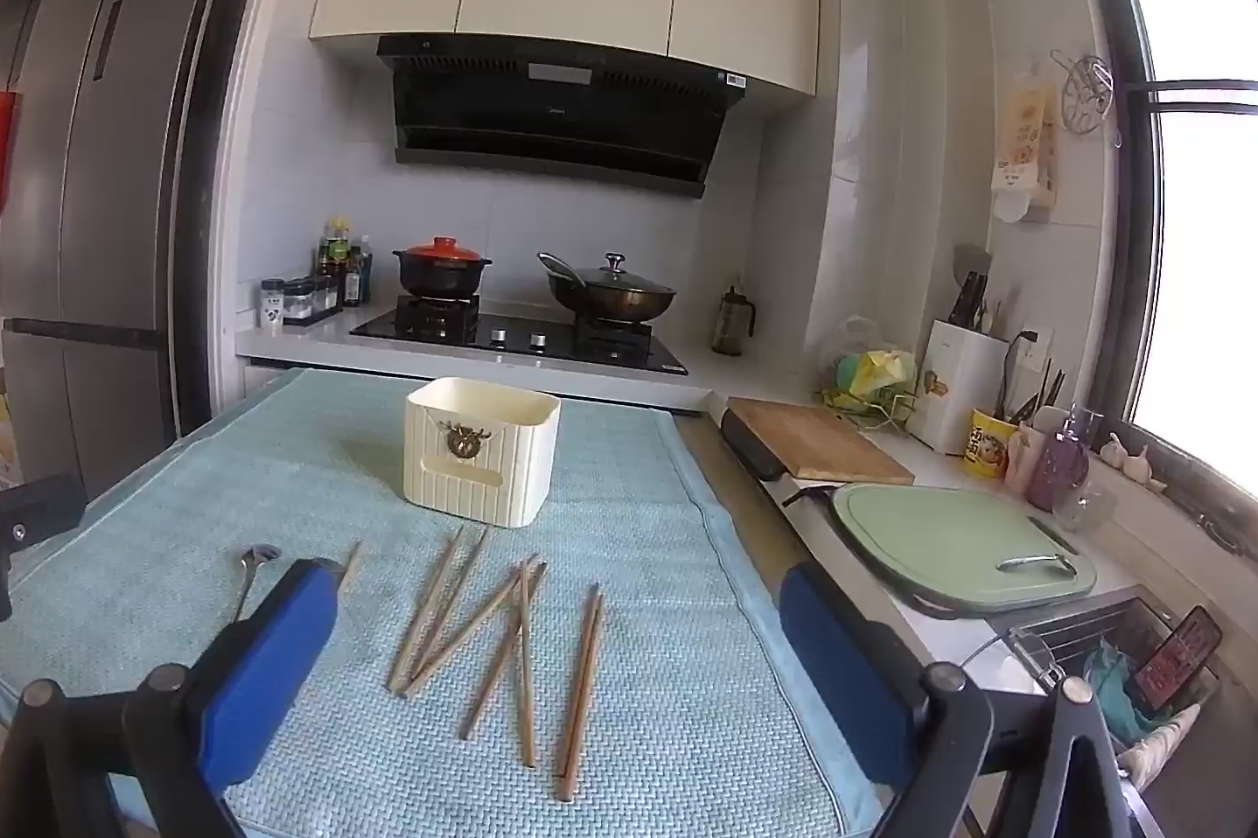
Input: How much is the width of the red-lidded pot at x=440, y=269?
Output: Around 0.21 m, I'd say.
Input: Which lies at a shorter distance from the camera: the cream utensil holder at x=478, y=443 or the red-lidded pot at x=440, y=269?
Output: The cream utensil holder is closer.
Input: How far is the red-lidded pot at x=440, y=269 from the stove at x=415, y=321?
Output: Best guess: 0.14 m.
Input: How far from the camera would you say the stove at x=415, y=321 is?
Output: Close to 1.27 m.
